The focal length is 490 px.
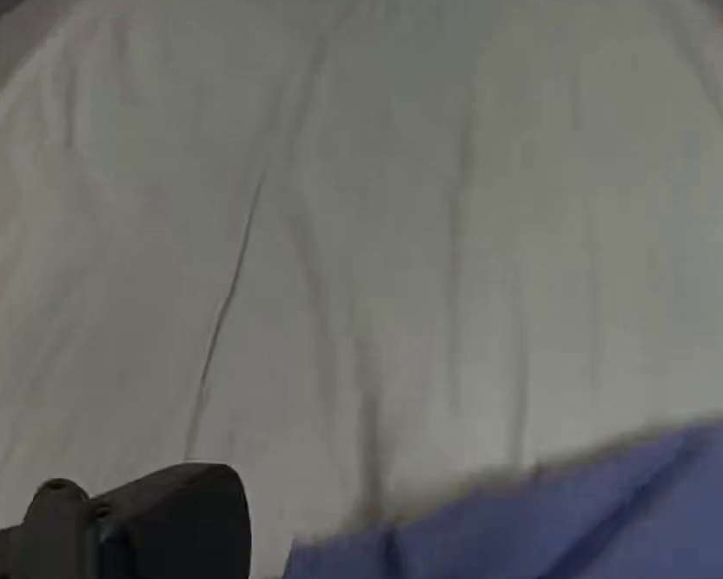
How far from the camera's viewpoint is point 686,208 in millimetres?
376

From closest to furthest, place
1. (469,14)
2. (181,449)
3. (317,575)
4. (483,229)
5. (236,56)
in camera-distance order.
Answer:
(317,575), (181,449), (483,229), (236,56), (469,14)

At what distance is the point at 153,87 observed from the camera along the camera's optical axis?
0.448m

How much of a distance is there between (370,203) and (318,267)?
6.8 centimetres

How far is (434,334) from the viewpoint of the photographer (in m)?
0.307

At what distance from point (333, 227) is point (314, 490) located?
180 millimetres

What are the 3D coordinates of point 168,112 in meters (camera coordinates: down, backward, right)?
(-0.154, -0.426, -0.186)

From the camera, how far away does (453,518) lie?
239 mm

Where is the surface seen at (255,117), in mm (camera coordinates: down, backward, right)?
(-147, -422, -99)

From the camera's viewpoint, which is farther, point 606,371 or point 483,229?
point 483,229

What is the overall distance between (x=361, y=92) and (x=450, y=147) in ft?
0.361

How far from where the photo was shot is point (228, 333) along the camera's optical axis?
12.07 inches

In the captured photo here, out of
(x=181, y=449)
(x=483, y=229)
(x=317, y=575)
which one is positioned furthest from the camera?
(x=483, y=229)

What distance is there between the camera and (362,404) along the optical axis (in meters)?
0.282

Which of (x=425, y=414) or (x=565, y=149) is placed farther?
(x=565, y=149)

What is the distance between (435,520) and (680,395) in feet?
0.602

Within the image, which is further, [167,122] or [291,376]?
[167,122]

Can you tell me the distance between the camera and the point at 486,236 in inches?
13.85

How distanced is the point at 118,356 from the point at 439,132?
1.021 ft

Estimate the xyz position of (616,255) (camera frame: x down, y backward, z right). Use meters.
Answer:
(-0.025, -0.344, 0.195)

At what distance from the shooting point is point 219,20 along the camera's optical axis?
1.736ft

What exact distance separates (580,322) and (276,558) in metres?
0.238

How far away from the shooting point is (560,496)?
9.60 inches
